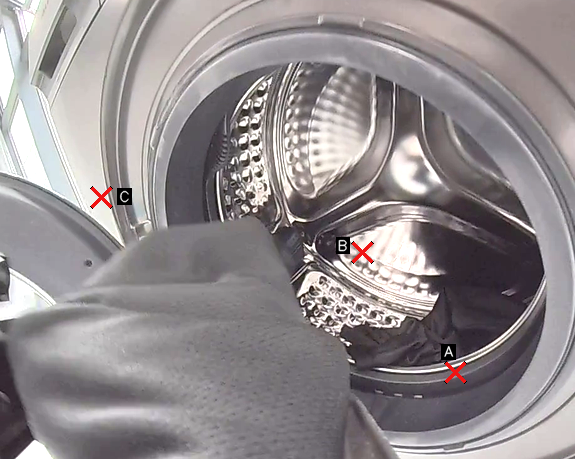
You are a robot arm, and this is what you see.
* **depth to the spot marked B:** 54 centimetres
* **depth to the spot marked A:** 25 centimetres
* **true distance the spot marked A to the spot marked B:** 30 centimetres
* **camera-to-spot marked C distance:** 34 centimetres
